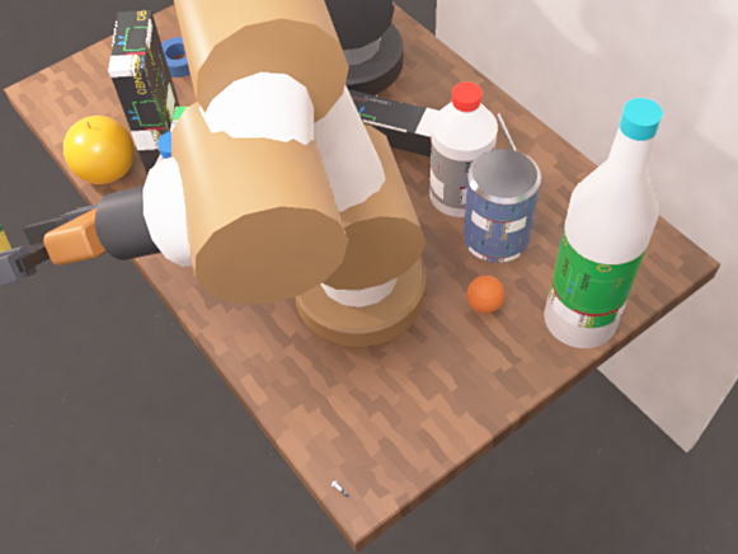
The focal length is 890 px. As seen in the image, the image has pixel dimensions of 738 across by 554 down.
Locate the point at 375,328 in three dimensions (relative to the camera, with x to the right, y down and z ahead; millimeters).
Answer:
(6, 52, 904)

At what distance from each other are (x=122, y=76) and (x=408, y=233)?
36.4 cm

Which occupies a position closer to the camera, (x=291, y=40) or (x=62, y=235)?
(x=291, y=40)

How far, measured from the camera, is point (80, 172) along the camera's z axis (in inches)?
40.53

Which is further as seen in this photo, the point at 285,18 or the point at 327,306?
the point at 327,306

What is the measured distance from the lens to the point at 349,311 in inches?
36.00

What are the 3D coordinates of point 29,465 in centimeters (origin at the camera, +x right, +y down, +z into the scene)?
(-69.6, 38.7, 180.9)

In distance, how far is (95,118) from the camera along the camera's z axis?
1034 millimetres

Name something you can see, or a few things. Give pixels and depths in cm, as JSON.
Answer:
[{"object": "can", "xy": [501, 205], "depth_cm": 89.8}, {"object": "bottle", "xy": [606, 235], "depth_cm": 76.7}, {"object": "box", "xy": [142, 81], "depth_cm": 94.1}]

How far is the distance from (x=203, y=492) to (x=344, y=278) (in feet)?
3.494

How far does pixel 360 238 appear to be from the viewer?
0.792 metres

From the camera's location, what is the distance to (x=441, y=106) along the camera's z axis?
1124 millimetres

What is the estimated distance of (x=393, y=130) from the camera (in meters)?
1.061

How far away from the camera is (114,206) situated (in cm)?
67.5

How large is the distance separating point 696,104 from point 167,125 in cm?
72.9

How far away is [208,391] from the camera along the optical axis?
6.200 feet

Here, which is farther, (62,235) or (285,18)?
(62,235)

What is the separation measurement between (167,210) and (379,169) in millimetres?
227
